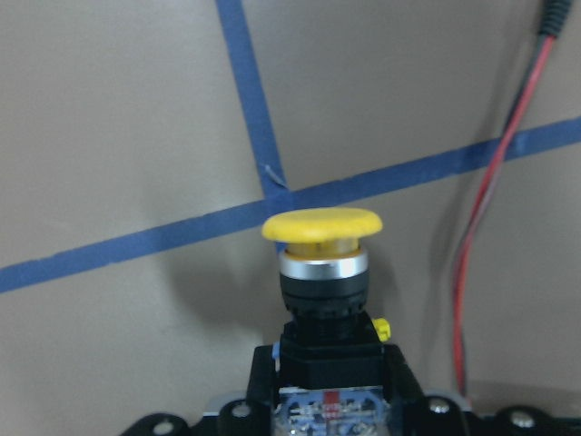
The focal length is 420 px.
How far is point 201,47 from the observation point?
166 mm

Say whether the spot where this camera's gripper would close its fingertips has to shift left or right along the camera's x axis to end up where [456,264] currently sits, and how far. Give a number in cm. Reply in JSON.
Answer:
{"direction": "right", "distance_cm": 5.5}

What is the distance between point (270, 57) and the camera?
16.6cm

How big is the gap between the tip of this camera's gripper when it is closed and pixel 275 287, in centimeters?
3.8

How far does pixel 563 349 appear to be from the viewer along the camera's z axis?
17.7cm

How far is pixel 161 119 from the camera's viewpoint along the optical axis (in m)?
0.168

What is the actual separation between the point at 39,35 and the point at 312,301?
0.148m

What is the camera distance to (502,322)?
175 mm

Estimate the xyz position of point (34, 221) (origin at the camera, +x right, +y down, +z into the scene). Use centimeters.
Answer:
(-10.4, 0.1, 17.0)

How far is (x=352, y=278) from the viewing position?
13.4 cm

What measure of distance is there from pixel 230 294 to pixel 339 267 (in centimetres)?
5.9

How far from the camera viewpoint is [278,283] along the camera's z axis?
172mm

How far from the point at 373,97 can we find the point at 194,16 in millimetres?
77

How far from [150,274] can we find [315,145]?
85mm

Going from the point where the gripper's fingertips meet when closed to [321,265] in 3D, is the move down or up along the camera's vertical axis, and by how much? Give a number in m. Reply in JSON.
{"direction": "up", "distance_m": 0.043}

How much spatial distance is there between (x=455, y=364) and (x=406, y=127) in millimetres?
101

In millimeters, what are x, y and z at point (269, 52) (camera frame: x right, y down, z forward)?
(-9, -66, 166)

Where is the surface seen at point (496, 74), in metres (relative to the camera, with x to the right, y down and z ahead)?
(0.081, -0.058, 0.167)

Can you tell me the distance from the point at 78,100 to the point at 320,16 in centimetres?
10.1

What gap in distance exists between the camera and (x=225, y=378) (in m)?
0.175

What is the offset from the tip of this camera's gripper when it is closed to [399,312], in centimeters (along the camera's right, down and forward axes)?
(3.2, -1.9, 1.4)

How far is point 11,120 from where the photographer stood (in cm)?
16.7
